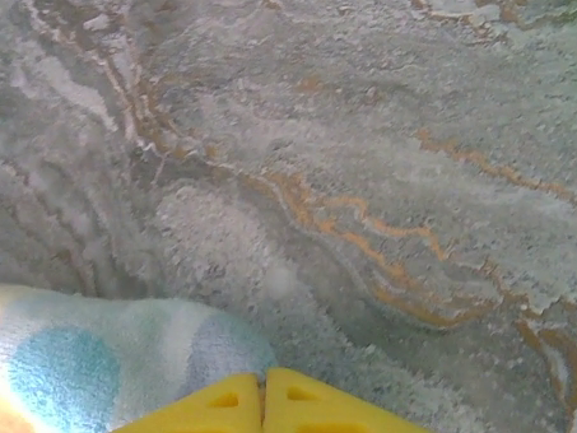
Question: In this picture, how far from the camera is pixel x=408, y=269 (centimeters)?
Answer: 16.4 centimeters

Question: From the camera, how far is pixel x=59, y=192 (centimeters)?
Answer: 23.6 centimeters

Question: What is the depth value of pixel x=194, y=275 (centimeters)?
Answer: 19.9 centimeters

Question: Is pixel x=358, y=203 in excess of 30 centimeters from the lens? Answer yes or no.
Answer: No

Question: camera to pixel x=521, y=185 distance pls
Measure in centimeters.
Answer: 15.3 centimeters

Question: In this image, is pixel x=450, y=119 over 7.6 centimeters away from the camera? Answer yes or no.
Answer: Yes

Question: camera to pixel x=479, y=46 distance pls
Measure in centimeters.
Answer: 16.1 centimeters

